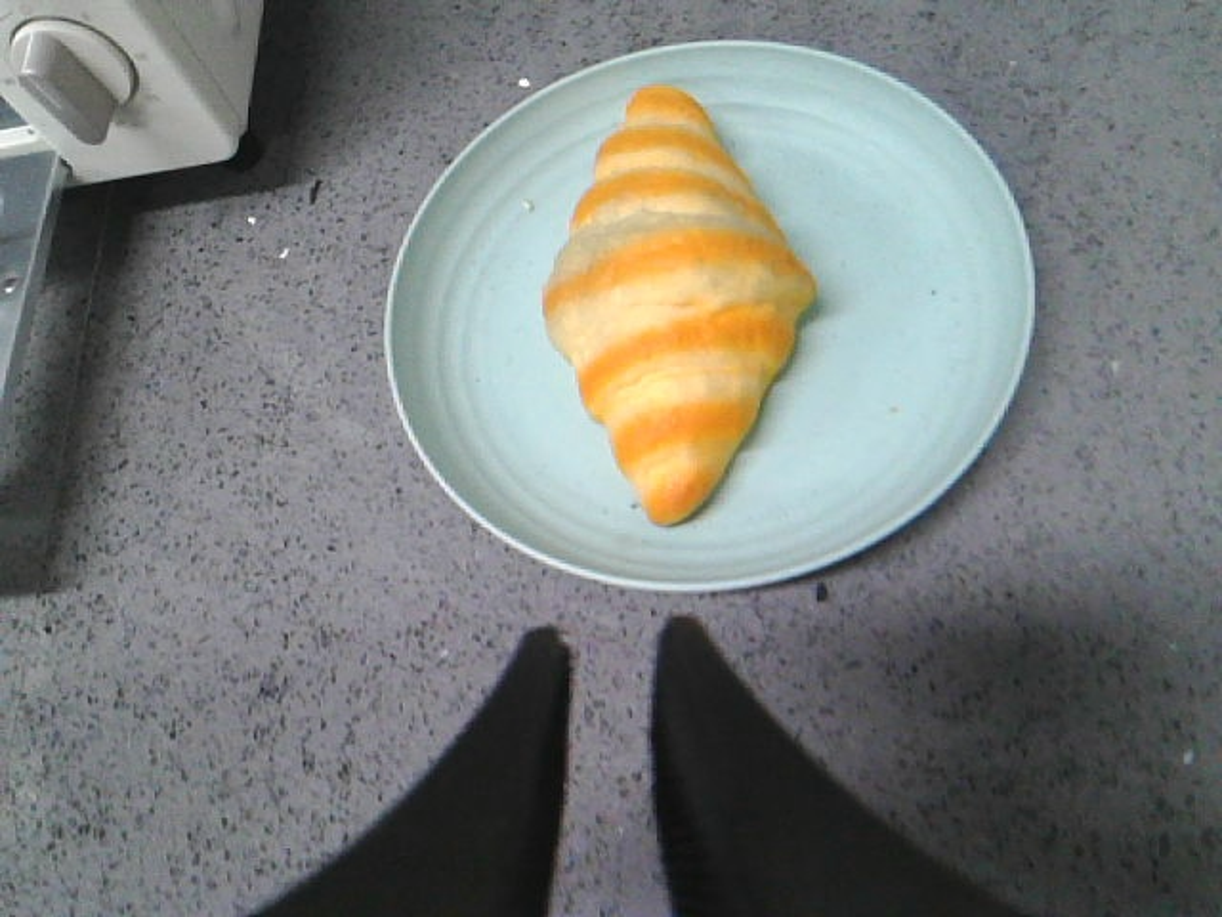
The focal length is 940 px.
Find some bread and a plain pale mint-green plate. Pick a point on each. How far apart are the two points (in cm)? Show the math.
Bread: at (676, 295), depth ≈ 27.0 cm
Plain pale mint-green plate: at (892, 392), depth ≈ 29.3 cm
Offset in the image plane ≈ 7.4 cm
Depth offset = 29.3 - 27.0 = 2.3 cm
Total distance = √(offset in the image plane² + depth offset²) = √(7.4² + 2.3²) = 7.7 cm
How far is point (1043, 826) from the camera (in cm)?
23.8
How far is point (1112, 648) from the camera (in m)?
0.25
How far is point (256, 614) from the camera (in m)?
0.30
